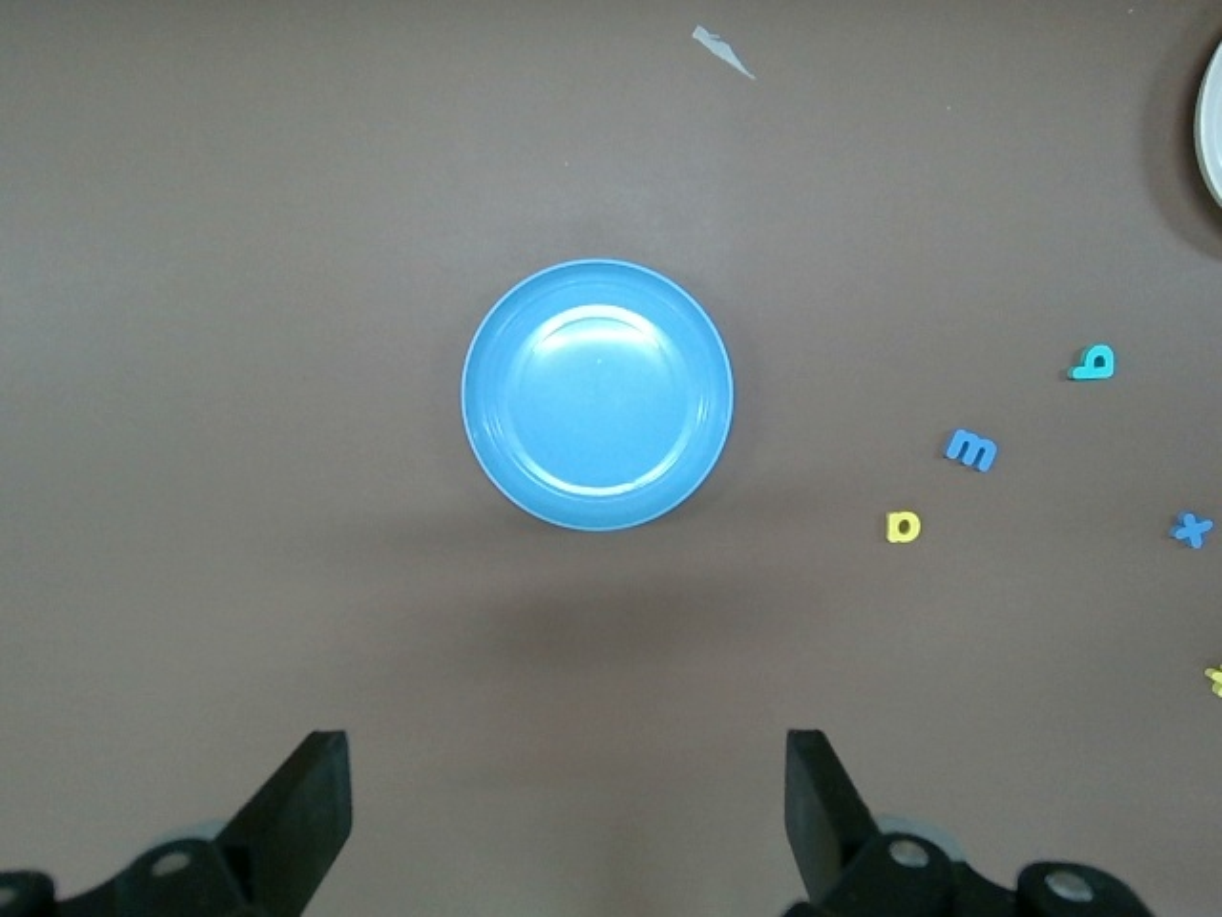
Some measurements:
Width-wise, the blue plate at (596, 373) comes in at 7.7 in.
